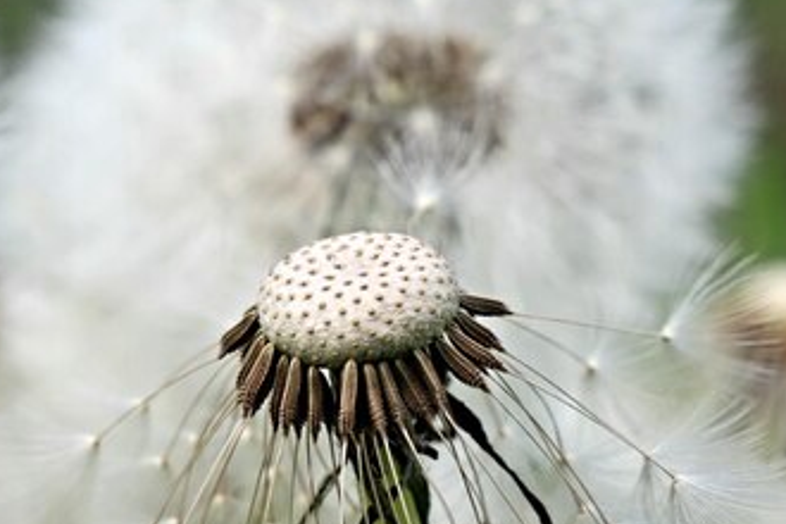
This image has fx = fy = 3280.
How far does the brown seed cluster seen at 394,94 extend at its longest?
around 1.6 cm

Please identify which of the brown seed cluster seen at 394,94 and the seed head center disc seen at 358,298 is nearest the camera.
the seed head center disc

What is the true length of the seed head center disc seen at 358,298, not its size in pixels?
around 1.1 cm

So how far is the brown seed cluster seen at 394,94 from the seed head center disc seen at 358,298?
around 7.9 cm

